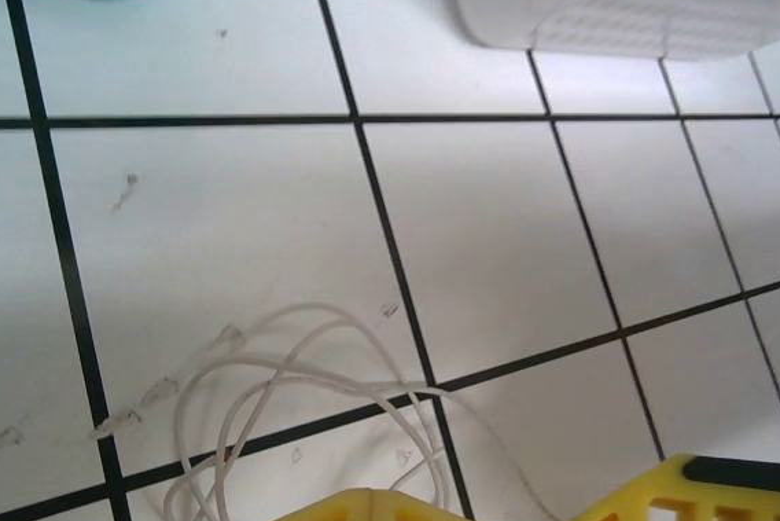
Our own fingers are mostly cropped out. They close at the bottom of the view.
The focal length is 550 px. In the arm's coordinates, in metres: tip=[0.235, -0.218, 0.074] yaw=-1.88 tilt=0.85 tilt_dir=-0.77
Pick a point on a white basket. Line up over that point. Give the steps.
White basket: at (636, 19)
Where the gripper would land: (261, 499)
Gap right in the image ≈ 0.132 m
Gap up in the image ≈ 0.186 m
Image right, in the arm's axes = (cos(yaw), sin(yaw)) = (cos(-1.88), sin(-1.88)) = (-0.304, -0.953)
Image up, in the arm's axes = (-sin(yaw), cos(yaw)) = (0.953, -0.304)
Move = gap right · image right + gap up · image up = 0.132 · (-0.304, -0.953) + 0.186 · (0.953, -0.304) = (0.137, -0.182) m
Goal = tip + move = (0.235, -0.218) + (0.137, -0.182) = (0.372, -0.400) m
Distance to move = √(0.137² + (-0.182)²) = 0.228 m
Lined up already (within 0.02 m)? 0.228 ≥ 0.02, so no
